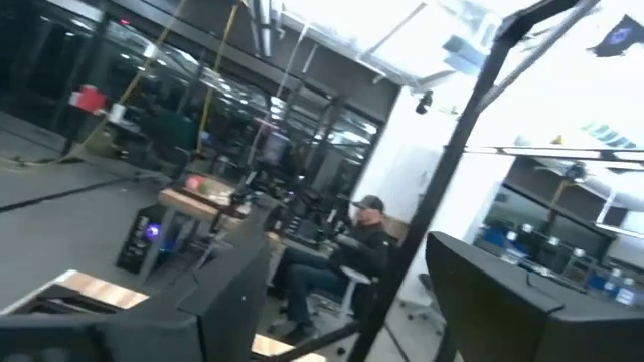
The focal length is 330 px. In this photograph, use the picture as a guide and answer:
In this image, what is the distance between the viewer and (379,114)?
16.779ft

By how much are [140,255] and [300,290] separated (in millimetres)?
1250

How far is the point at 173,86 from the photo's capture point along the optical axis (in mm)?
4583

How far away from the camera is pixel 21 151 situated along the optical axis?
12.544ft

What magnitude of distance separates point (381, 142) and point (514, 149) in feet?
6.510

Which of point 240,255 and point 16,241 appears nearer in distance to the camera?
point 240,255

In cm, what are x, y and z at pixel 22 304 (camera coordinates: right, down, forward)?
(-63.8, 25.4, 68.3)

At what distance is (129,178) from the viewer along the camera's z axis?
4598 mm

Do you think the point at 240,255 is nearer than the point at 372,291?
Yes

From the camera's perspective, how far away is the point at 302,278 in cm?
247.8

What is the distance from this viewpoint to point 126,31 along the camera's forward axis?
4.492 metres

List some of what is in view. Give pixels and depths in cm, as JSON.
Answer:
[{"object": "seated person", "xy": [362, 241], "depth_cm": 248.9}]

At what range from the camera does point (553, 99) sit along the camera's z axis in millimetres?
3343

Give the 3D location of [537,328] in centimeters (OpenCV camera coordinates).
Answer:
(4.0, 2.7, 6.0)

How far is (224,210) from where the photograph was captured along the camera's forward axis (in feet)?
6.750

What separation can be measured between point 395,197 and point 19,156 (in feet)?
15.742

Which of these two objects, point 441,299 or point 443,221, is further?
point 443,221

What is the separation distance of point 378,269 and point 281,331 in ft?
2.905
